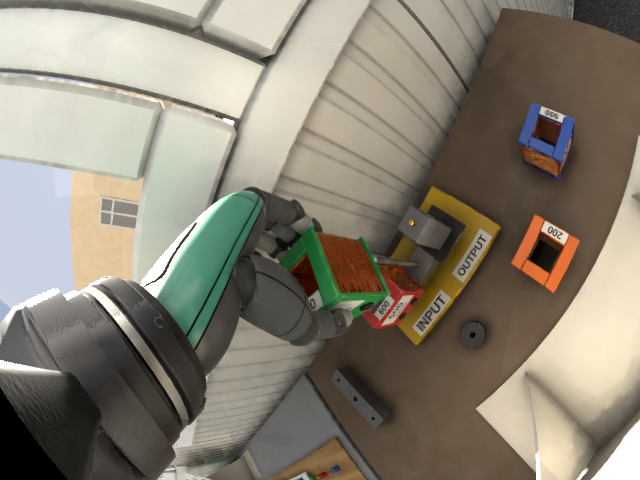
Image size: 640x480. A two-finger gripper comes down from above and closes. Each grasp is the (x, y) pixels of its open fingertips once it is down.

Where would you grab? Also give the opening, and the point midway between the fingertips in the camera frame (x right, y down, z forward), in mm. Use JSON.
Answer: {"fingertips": [[516, 238], [572, 272]], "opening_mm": 80, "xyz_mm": [244, 16, 195]}

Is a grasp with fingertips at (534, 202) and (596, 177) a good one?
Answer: No

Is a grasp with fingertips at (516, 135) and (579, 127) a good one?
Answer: Yes

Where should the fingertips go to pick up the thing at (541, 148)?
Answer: [[517, 154], [575, 130]]

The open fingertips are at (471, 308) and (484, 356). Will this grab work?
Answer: Yes

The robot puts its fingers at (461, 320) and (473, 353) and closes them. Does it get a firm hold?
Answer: Yes

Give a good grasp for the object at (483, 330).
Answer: [[463, 316], [485, 349]]

